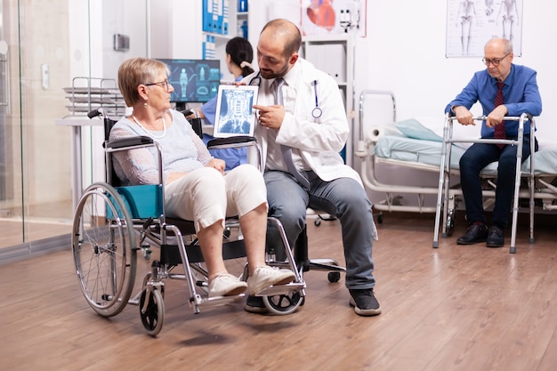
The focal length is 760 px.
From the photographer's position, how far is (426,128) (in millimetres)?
4719

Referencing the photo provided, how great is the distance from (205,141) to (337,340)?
1738mm

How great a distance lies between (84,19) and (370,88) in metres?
2.11

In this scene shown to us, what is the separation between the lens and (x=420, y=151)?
4.65m

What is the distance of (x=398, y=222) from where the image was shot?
5.13m

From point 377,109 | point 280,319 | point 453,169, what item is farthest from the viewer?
point 377,109

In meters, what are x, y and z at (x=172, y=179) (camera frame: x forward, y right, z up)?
(2.64, -0.37, 0.02)

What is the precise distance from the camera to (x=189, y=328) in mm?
2557

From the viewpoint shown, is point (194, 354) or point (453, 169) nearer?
point (194, 354)

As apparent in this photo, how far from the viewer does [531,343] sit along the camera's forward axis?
2.40 metres

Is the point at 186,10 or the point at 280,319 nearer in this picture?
the point at 280,319

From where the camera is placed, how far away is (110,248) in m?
2.63

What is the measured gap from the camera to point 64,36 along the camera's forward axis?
418cm

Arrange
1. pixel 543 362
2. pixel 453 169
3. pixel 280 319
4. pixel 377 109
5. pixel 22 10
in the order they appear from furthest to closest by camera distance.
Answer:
pixel 377 109, pixel 453 169, pixel 22 10, pixel 280 319, pixel 543 362

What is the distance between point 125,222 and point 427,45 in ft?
11.1

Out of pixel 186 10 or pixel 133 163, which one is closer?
pixel 133 163

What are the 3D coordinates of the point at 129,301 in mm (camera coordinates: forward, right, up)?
(2609, -509, -395)

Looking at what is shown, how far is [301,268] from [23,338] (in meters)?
1.00

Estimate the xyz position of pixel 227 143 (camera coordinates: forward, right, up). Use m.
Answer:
(2.76, -0.18, 0.15)

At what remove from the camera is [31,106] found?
13.1ft

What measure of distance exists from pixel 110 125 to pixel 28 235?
142 centimetres

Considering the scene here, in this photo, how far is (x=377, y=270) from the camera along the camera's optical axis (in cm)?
356

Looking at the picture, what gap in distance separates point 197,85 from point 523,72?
187 cm
